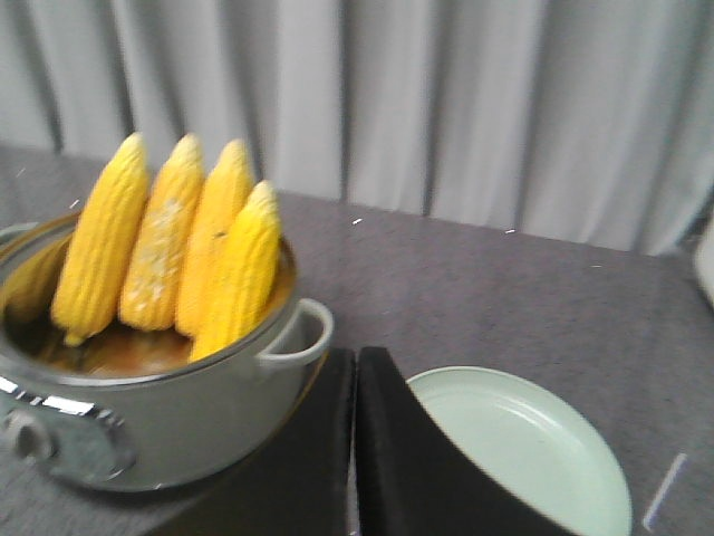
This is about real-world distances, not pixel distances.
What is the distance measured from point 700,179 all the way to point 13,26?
0.95 metres

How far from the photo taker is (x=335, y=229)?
745mm

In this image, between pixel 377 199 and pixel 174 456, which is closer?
pixel 174 456

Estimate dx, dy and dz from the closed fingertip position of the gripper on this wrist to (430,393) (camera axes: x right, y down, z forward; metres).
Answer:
(0.069, 0.101, 0.376)

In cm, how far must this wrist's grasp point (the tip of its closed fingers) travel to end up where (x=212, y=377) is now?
26.0

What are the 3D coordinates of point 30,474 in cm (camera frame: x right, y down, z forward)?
(-24.7, 17.2, 42.1)

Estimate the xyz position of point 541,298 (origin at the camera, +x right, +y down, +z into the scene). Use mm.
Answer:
(220, 58, 645)

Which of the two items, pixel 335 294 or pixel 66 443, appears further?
pixel 335 294

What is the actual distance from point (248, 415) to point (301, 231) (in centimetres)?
37.1

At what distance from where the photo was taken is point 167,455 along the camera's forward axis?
36.9 centimetres

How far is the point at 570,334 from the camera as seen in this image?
597 mm

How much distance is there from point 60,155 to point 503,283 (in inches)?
27.93

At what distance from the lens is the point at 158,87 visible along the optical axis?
30.92 inches

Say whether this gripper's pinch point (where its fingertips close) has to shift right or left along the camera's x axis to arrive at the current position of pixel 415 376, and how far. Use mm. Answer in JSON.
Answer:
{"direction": "right", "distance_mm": 56}

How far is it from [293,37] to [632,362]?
21.50 inches

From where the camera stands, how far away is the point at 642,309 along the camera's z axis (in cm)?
64.0

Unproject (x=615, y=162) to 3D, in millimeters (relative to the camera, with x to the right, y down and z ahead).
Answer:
(330, -110, 695)

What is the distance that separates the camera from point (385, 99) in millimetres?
737

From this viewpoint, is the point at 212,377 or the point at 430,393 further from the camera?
the point at 430,393

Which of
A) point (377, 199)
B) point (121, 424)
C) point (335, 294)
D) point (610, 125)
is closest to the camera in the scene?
point (121, 424)

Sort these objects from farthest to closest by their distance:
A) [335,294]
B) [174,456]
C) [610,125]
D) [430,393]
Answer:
[610,125]
[335,294]
[430,393]
[174,456]

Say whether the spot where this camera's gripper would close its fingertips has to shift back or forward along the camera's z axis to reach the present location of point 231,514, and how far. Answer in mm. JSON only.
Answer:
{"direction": "back", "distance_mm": 61}

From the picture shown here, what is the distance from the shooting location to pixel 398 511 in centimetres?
6.1

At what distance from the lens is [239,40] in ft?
2.38

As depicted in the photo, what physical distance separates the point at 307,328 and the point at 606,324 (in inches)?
14.42

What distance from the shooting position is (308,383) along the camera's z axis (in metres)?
0.47

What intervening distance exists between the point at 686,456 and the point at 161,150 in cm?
76.5
